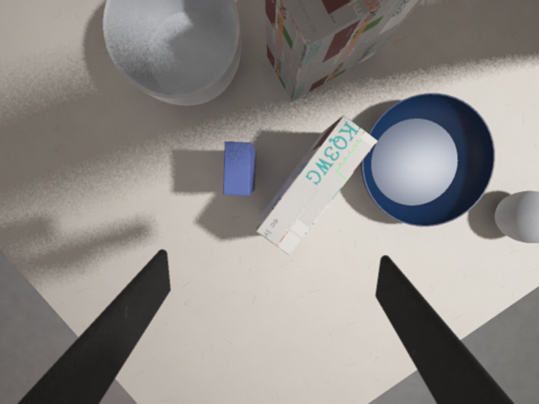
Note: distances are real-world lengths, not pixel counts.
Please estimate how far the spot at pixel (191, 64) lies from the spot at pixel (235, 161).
15 centimetres

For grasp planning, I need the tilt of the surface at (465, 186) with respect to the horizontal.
48°

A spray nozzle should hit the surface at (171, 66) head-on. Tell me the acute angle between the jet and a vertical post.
0°

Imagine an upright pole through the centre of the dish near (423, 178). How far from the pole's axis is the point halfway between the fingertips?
17 centimetres

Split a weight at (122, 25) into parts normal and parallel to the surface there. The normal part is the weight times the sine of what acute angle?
5°

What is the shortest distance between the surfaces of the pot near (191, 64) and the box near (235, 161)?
5 centimetres

